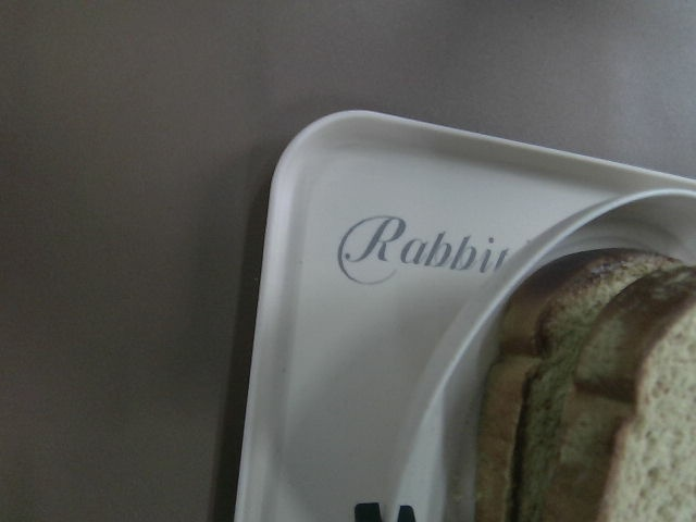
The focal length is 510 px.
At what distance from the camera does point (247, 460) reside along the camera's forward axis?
17.8cm

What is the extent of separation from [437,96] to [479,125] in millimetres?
22

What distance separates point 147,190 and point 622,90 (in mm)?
217

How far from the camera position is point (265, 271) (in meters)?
0.18

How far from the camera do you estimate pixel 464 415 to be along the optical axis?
0.17m

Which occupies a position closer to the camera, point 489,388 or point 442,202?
point 489,388

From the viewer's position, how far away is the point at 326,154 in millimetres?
194

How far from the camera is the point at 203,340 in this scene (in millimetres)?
181

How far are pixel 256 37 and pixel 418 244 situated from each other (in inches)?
3.95

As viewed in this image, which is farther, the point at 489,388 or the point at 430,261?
the point at 430,261

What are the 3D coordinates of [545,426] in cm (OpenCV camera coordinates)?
(5.8, 4.8, 14.9)

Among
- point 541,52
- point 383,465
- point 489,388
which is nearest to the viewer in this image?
point 489,388

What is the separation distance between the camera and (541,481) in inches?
5.71

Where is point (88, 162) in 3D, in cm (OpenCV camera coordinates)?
(-8.8, -3.4, 17.1)

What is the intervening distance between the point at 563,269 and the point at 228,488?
139 millimetres

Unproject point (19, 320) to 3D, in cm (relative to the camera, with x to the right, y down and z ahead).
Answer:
(-10.7, 1.8, 16.4)

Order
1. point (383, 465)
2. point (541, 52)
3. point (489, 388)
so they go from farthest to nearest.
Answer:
point (541, 52) > point (383, 465) > point (489, 388)

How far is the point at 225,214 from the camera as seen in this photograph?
0.604 ft

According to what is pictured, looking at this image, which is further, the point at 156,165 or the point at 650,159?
the point at 650,159

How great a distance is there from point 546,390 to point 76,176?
0.546ft

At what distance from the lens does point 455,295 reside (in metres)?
0.21

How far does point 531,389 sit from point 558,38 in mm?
165

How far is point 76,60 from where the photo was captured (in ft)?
0.56
